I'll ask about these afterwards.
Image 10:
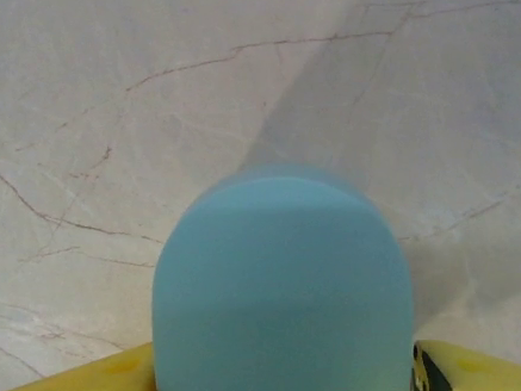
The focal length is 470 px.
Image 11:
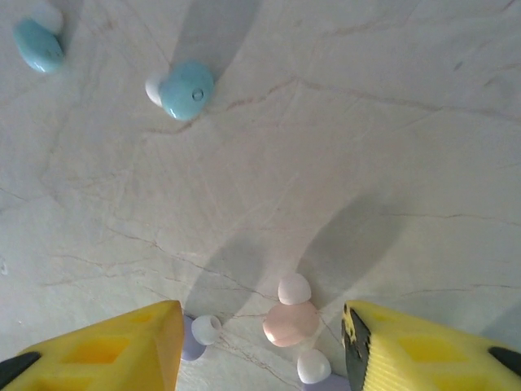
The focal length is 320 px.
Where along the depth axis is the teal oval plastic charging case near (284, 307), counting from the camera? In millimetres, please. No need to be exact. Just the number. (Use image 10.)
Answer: 70
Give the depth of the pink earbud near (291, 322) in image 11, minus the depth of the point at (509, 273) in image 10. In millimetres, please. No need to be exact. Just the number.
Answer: 28
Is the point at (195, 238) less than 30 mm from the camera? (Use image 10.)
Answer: no
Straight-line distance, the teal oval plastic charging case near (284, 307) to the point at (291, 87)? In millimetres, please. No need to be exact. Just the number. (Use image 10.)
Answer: 41
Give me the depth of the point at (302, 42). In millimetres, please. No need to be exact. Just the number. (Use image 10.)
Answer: 85
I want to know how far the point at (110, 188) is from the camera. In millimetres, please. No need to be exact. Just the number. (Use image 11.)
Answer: 149
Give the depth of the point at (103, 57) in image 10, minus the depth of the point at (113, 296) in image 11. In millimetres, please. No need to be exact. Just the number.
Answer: -75
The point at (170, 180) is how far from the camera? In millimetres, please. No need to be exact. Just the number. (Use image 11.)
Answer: 135
